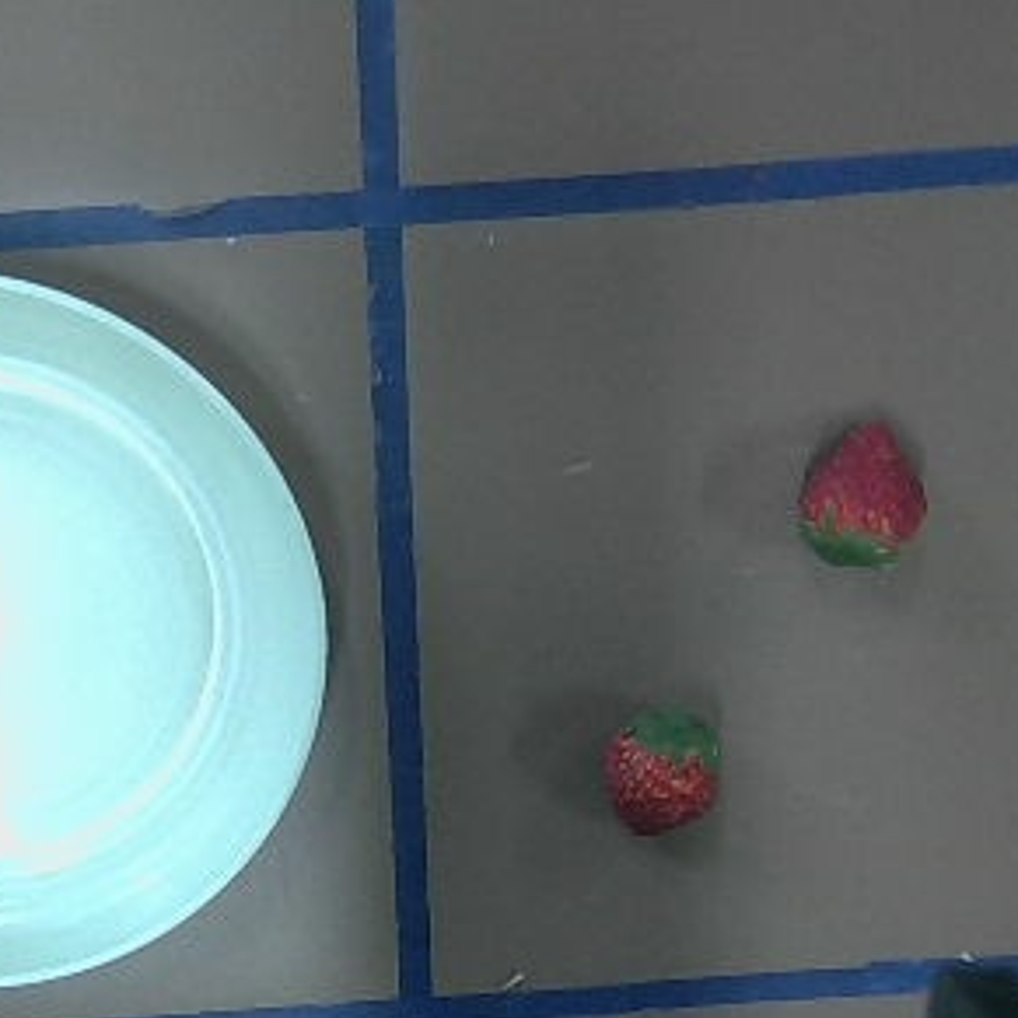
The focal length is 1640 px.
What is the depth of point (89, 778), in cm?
46.3
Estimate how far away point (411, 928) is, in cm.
48.8
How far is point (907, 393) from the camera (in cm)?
44.9
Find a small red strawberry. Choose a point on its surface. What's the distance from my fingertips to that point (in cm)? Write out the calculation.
Where the fingertips would meet: pixel (429, 1008), depth: about 15.9 cm
Small red strawberry: pixel (659, 764), depth: about 44.9 cm
Forward = object depth - fingertip depth = 44.9 - 15.9 = 29.0 cm
Right of the fingertips: about 8.4 cm
Down from the fingertips: about 0.3 cm
Distance = sqrt(forward^2 + right^2 + down^2) = sqrt(29.0^2 + 8.4^2 + 0.3^2) = 30.2 cm
